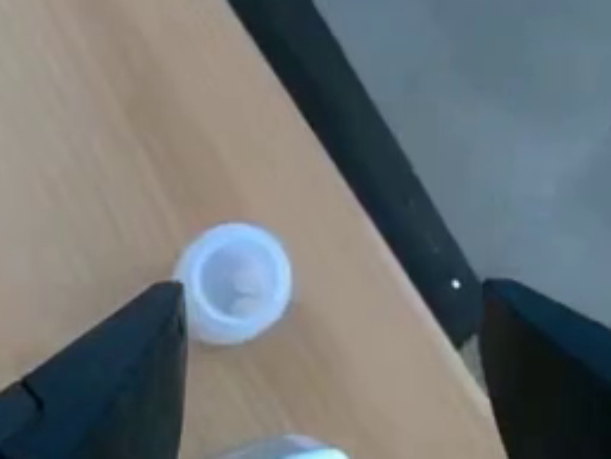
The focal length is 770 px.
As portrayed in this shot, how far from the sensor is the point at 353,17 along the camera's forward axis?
140.0 centimetres

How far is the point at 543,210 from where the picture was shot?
1.413 m

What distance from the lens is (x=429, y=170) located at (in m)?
1.382

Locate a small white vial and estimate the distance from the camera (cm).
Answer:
(236, 279), 21.0 cm

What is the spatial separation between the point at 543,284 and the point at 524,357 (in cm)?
135.8

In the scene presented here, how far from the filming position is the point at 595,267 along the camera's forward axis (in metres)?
1.416

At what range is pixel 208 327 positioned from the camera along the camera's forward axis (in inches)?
8.47

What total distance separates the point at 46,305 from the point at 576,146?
4.405 feet

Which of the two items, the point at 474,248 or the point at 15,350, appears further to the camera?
the point at 474,248

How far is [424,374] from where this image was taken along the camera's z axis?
278 millimetres

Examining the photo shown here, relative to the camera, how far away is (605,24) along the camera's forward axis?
1.504 metres

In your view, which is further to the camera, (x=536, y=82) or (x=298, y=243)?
(x=536, y=82)

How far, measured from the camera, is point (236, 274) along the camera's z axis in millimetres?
210

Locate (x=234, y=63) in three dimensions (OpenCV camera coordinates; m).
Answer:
(-0.027, -0.062, 0.282)

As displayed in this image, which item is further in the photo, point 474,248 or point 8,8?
point 474,248

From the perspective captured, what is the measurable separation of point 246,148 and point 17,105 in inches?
3.20

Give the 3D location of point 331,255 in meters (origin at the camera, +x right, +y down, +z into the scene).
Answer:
(0.009, 0.009, 0.278)

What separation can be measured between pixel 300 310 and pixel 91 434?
20.7 centimetres
